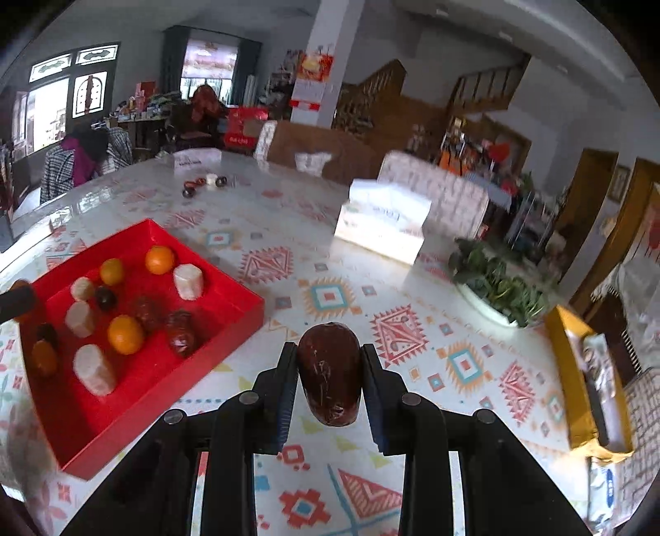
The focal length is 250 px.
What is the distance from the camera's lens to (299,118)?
7.246ft

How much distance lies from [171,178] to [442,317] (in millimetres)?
649

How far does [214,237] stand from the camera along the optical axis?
343 millimetres

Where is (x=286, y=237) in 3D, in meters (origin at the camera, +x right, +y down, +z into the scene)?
(-0.060, -0.072, 0.379)

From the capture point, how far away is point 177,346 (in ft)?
0.576

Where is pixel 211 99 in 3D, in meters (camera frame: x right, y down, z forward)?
(-1.544, -2.490, 2.473)

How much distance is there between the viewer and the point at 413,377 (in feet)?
0.755

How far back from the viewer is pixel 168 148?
8.309ft

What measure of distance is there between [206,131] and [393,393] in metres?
3.890

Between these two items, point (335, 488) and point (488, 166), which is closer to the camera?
point (335, 488)

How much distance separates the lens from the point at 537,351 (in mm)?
297

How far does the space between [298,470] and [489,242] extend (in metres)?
3.606

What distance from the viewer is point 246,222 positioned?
39.1 cm

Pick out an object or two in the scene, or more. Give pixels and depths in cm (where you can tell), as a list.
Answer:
- yellow box [578, 379]
- patterned table [412, 297]: 33.1 cm
- dark red date [330, 373]: 9.6 cm
- tray [231, 330]: 19.2 cm
- tissue box [381, 227]: 37.2 cm

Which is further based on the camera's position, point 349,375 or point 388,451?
point 349,375

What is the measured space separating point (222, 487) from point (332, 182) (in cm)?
70.8

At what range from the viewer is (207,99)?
242.9 cm
